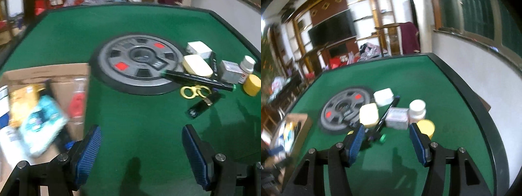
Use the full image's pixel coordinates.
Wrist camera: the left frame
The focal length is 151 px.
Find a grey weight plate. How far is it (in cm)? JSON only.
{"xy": [140, 65], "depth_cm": 31.4}
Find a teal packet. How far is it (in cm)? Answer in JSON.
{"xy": [42, 126], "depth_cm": 16.7}
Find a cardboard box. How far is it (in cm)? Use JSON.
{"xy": [47, 74], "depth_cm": 24.6}
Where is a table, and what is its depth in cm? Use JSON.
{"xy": [140, 25], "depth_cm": 45.2}
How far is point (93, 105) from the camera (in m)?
0.239
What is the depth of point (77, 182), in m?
0.061
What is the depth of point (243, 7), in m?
1.046
